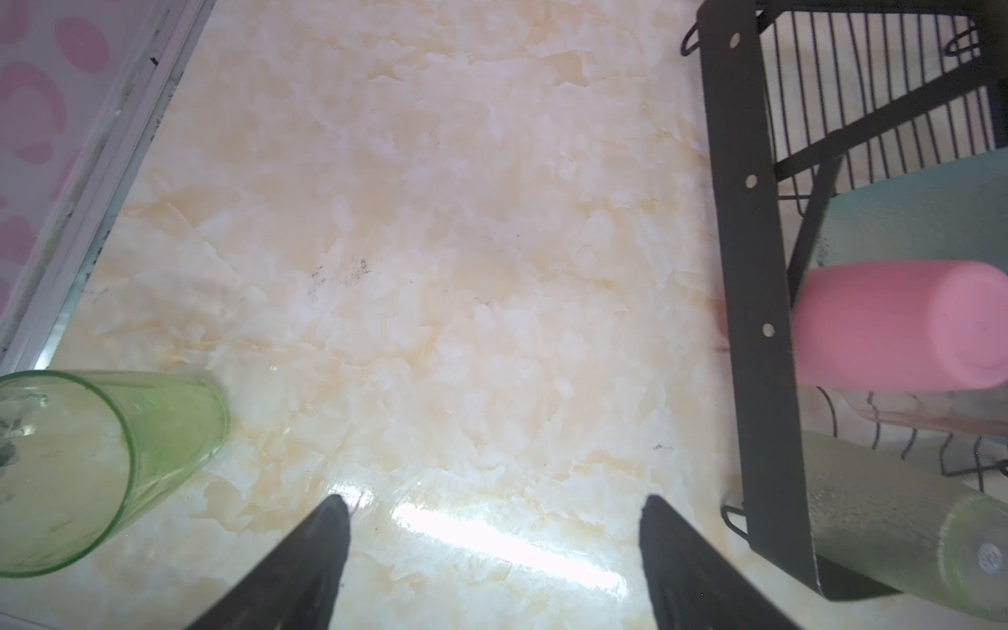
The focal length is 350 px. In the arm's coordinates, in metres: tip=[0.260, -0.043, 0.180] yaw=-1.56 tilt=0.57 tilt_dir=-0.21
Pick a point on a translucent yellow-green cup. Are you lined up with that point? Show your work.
Translucent yellow-green cup: at (106, 438)
Where the gripper would land: (460, 407)
Error right in the picture ≈ -0.236 m
Error up in the picture ≈ -0.014 m
Picture right, in the arm's axes = (cos(yaw), sin(yaw)) = (cos(-1.56), sin(-1.56)) = (0.011, -1.000)
Picture up, in the arm's axes = (-sin(yaw), cos(yaw)) = (1.000, 0.011)
Move = error right × picture right + error up × picture up = -0.236 × (0.011, -1.000) + (-0.014) × (1.000, 0.011) = (-0.017, 0.236) m
Goal = tip + move = (0.260, -0.043) + (-0.017, 0.236) = (0.243, 0.193) m
Distance to move = √((-0.017)² + 0.236²) = 0.237 m
Lined up (within 0.02 m)? 0.237 ≥ 0.02, so no
